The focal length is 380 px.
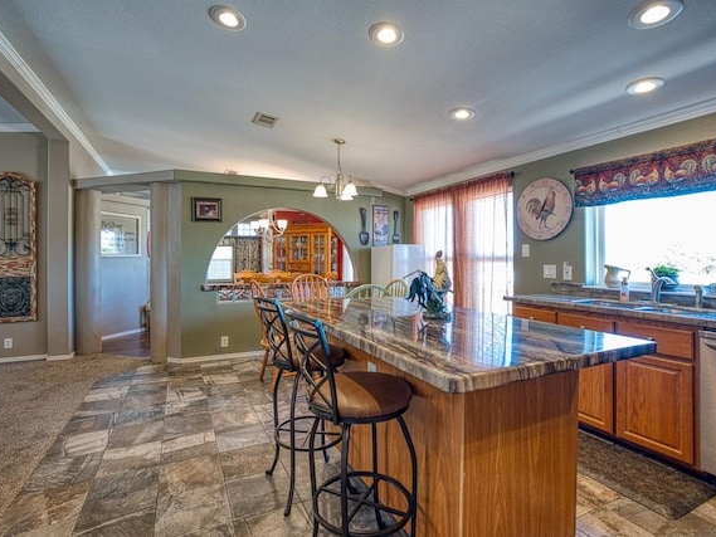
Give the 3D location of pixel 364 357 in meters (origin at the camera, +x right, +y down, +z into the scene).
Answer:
(0.03, 0.47, 2.00)

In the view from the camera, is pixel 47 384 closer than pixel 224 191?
Yes

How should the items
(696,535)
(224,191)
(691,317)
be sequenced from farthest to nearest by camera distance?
(224,191)
(691,317)
(696,535)

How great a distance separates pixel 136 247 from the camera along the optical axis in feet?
20.9

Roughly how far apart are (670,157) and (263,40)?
9.37 feet

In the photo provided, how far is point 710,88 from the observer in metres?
2.39

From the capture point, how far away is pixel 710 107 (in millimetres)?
2523

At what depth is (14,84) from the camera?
9.71 ft

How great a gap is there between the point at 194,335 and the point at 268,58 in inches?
123

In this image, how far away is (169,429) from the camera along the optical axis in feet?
8.55

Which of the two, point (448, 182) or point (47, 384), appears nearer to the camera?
point (47, 384)

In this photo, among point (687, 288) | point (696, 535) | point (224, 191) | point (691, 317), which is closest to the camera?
point (696, 535)

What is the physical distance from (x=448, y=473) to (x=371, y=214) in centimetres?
433

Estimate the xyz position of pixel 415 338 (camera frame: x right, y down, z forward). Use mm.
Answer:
(223, 274, 1480)

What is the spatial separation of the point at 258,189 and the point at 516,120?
2975 mm

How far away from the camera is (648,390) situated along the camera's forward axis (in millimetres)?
2243

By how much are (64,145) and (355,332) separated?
15.5 ft

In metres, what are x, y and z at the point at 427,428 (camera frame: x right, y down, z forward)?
(0.26, 0.62, 1.47)

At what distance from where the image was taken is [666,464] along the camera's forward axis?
2223mm

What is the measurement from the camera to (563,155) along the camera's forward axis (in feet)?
11.3

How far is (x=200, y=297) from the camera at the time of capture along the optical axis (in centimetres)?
437

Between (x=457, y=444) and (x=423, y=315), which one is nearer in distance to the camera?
(x=457, y=444)

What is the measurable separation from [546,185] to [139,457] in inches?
151
